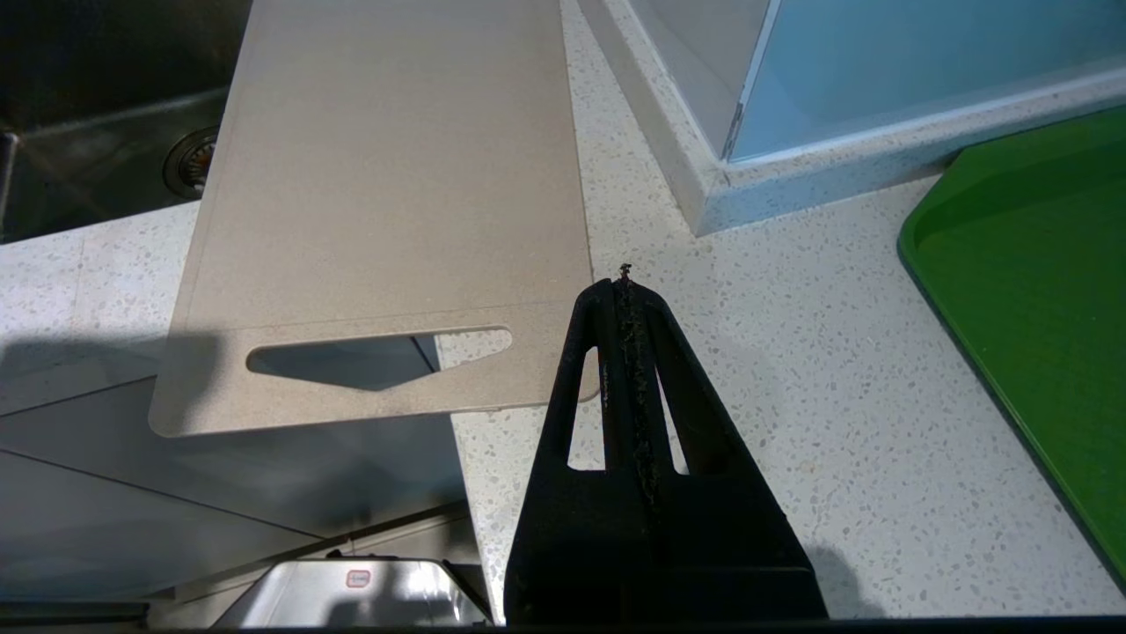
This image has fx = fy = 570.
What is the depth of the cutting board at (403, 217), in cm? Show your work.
Physical span ≈ 24.8 cm
Edge pixels: (199, 217), (583, 217)
Span in the image = 583 - 199 = 384 px
Distance from the camera = focal length * physical span / span in the image = 570 * 24.8 / 384 = 36.8 cm
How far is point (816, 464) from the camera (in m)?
0.28
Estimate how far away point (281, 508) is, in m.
0.72
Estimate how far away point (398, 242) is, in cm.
35.1
